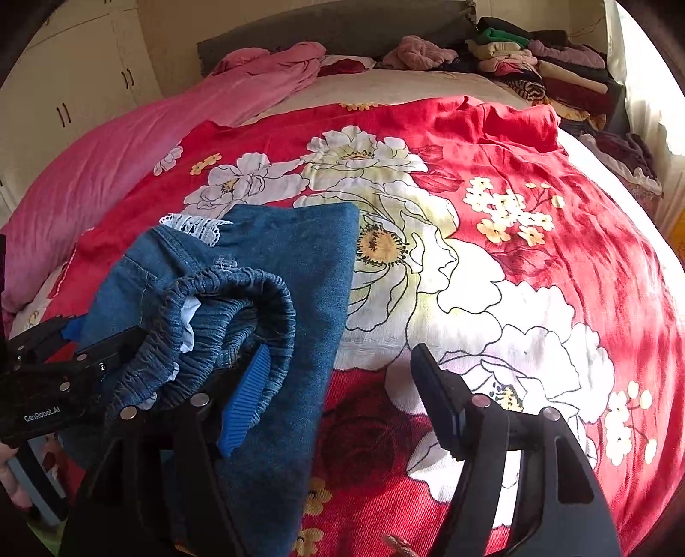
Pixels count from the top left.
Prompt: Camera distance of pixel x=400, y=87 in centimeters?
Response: 68.5

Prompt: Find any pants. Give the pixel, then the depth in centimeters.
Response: x=266, y=274, 11.9 cm

